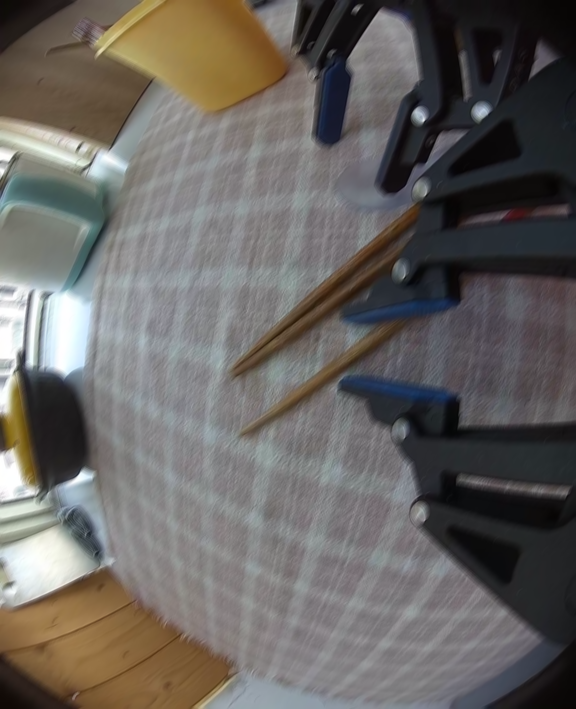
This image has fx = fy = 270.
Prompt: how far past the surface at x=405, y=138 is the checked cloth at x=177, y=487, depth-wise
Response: approx. 0.10 m

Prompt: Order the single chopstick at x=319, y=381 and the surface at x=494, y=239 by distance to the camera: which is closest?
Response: the surface at x=494, y=239

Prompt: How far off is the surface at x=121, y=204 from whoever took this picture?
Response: approx. 0.23 m

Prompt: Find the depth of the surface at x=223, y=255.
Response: approx. 0.16 m

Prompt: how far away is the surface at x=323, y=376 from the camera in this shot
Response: approx. 0.13 m

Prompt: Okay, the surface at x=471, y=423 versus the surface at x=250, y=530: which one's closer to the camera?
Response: the surface at x=471, y=423

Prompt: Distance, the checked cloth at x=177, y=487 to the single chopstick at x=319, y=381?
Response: approx. 0.14 m

